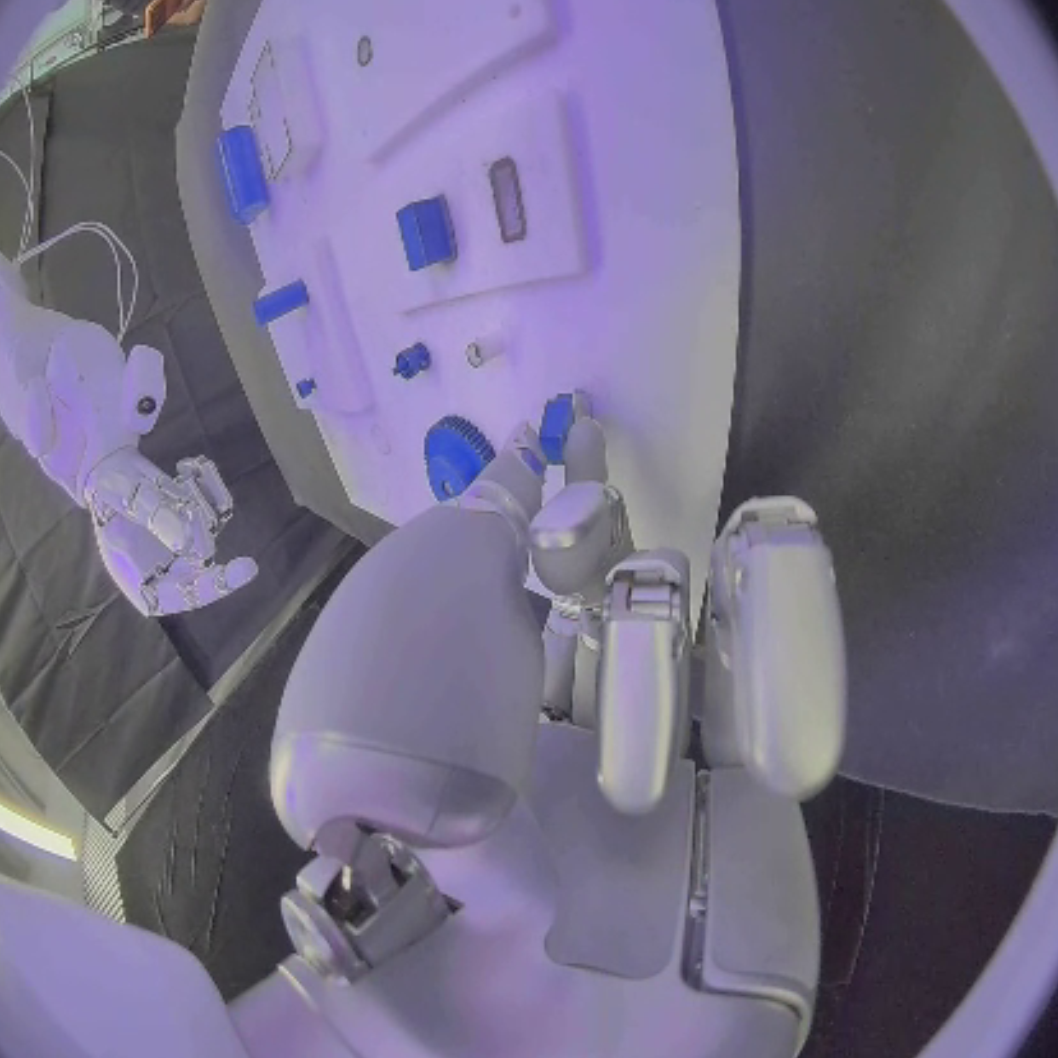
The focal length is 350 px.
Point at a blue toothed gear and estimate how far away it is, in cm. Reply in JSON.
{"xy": [456, 451], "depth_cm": 18.9}
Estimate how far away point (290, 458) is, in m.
0.519
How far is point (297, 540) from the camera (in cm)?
116.4
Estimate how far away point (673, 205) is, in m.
0.082
